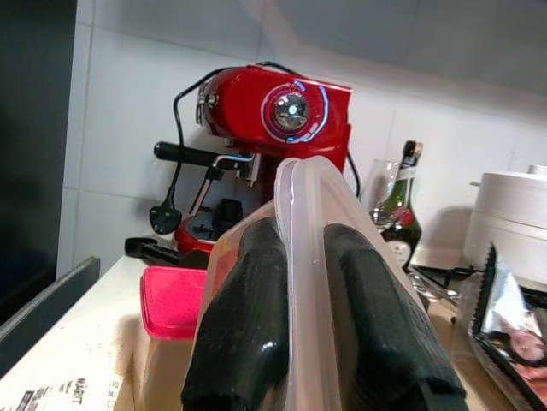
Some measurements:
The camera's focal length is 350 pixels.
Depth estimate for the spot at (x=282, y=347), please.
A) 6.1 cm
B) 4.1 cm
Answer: A)
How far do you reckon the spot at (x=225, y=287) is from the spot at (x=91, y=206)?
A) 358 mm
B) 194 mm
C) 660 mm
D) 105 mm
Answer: C)
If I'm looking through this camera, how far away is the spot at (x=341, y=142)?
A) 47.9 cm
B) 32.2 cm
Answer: A)
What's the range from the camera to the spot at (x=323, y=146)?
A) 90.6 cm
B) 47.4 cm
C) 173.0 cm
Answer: B)
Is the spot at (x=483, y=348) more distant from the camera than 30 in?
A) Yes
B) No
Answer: B)
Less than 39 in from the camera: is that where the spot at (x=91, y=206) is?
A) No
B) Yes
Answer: B)
